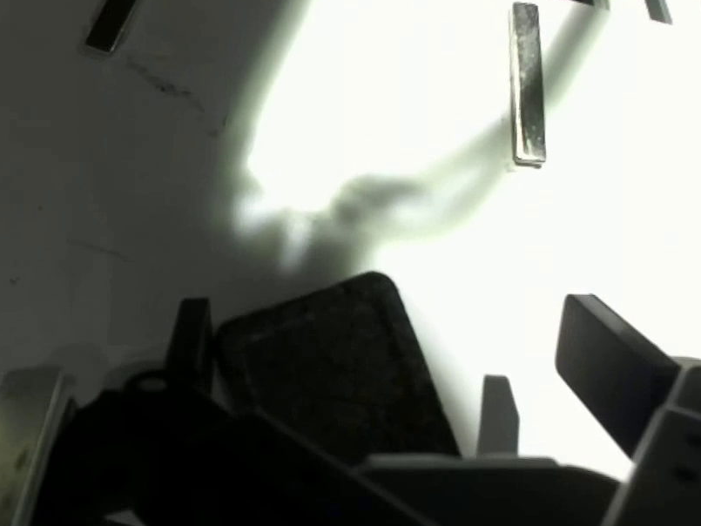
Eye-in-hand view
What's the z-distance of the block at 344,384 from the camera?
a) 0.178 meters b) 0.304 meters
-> a
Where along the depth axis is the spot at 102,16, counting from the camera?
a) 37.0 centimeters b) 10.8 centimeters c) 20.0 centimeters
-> c
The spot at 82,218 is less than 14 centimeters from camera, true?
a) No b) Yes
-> a
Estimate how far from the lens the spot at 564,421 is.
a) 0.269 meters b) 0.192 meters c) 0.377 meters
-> b
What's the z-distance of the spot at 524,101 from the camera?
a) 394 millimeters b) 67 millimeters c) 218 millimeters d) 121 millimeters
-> c
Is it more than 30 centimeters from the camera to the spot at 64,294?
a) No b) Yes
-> a
